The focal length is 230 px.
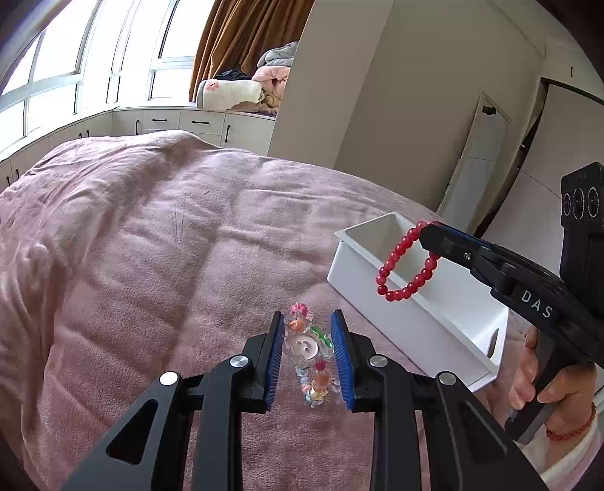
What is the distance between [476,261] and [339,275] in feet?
0.782

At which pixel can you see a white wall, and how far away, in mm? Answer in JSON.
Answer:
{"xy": [339, 94], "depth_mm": 946}

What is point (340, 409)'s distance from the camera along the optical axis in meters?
0.216

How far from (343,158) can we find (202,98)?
39.90 inches

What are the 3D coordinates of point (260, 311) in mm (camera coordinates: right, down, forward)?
(-55, 64, 282)

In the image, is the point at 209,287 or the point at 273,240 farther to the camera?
the point at 273,240

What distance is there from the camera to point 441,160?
1.228 metres

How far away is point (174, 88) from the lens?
1498mm

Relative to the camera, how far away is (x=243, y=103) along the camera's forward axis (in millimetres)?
1210

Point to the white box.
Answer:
[377,298]

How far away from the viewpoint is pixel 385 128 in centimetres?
111.4

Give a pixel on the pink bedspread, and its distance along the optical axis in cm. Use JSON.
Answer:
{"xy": [150, 234], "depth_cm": 29.3}

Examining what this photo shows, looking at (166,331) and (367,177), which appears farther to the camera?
(367,177)

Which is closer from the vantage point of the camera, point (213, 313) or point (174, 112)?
point (213, 313)

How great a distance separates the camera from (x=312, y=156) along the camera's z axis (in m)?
1.176

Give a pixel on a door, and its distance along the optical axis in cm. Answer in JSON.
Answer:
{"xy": [479, 159], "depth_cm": 124.6}

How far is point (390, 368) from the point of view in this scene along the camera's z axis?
7.3 centimetres

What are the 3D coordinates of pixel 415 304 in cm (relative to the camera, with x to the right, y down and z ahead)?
(13.3, 5.3, 25.2)

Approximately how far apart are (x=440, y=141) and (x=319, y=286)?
140.6 cm

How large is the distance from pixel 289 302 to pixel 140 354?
200mm

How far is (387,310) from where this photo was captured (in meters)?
0.291
